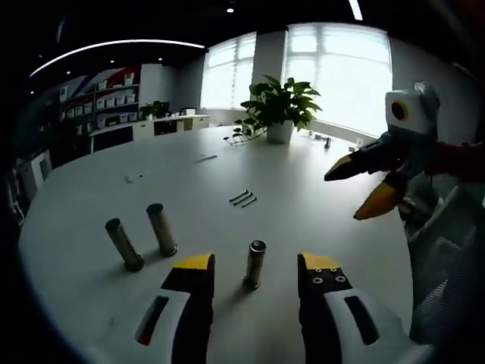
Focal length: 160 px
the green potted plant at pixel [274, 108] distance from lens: 70.4cm.
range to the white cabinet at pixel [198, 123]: 317.4cm.
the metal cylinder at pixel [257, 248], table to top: 6.4cm.
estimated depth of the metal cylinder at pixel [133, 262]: 12.8cm.
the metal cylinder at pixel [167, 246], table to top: 6.5cm.
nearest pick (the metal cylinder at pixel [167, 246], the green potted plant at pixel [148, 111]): The metal cylinder.
